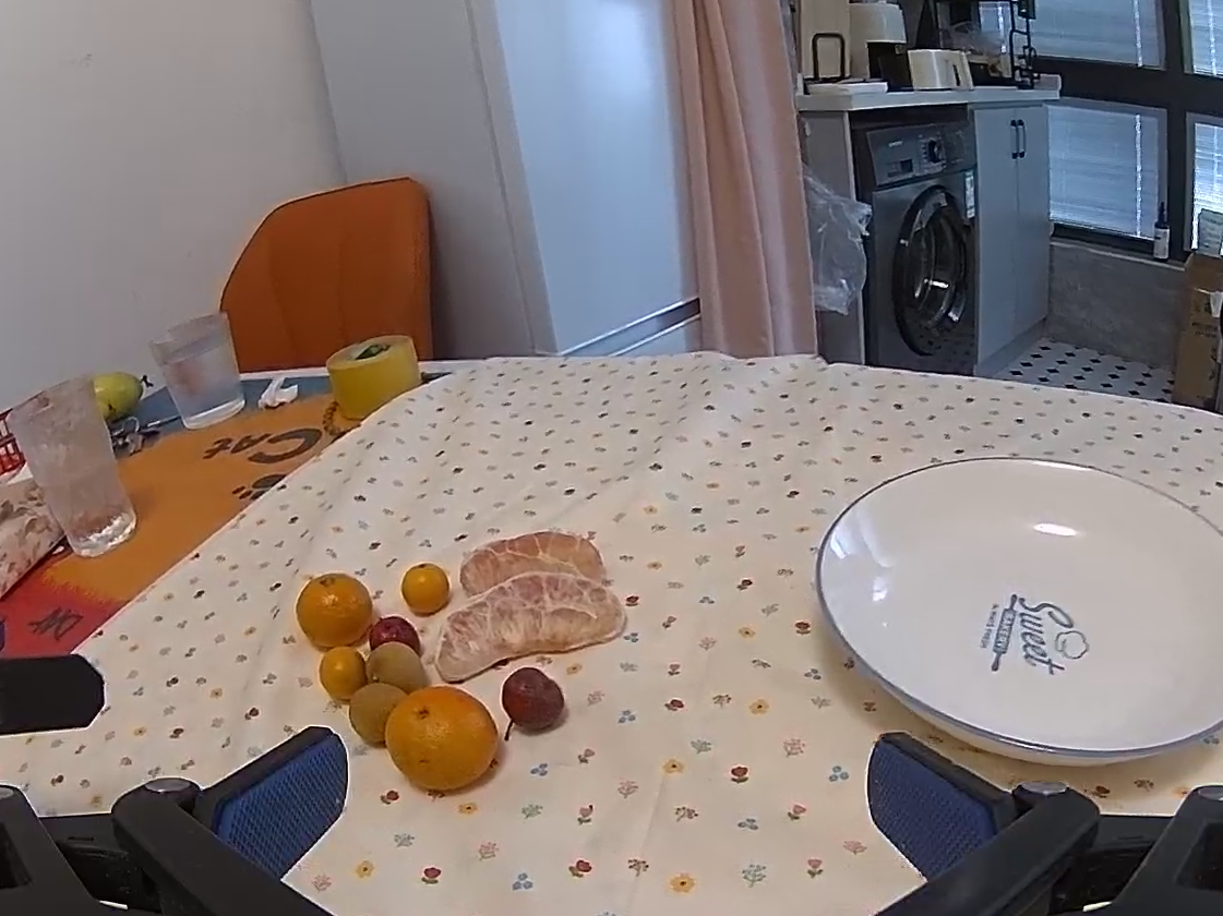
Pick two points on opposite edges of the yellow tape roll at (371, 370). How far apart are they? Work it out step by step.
Real size: about 7.9 cm
Edges: (332, 390), (418, 362)
Apparent size = sqrt((418 - 332)^2 + (390 - 362)^2) = 90 px
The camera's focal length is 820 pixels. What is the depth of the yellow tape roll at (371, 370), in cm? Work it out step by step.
Depth = focal length * real size / apparent size = 820 * 7.9 / 90 = 72.0 cm
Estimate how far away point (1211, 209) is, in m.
1.927
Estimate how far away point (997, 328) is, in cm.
220.9
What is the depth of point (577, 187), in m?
1.113
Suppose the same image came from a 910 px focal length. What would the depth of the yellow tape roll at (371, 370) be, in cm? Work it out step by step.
Depth = focal length * real size / apparent size = 910 * 7.9 / 90 = 79.9 cm
